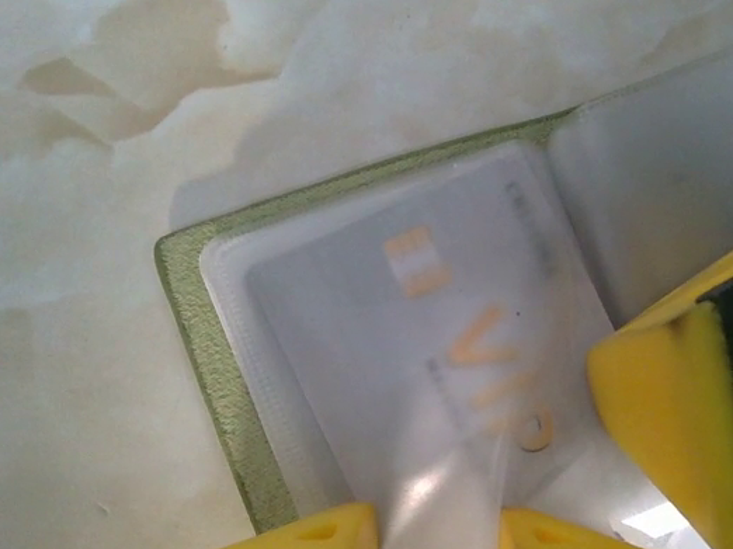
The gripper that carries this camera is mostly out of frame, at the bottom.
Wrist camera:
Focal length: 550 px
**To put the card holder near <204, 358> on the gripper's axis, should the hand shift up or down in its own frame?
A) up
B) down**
A

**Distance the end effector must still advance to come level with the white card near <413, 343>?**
1.8 cm

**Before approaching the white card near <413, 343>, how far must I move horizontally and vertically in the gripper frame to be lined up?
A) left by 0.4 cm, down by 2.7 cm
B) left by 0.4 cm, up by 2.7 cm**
B

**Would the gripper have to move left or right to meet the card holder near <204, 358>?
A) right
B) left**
B

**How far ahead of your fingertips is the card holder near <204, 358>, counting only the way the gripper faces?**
1.8 cm

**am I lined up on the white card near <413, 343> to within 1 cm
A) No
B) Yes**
A

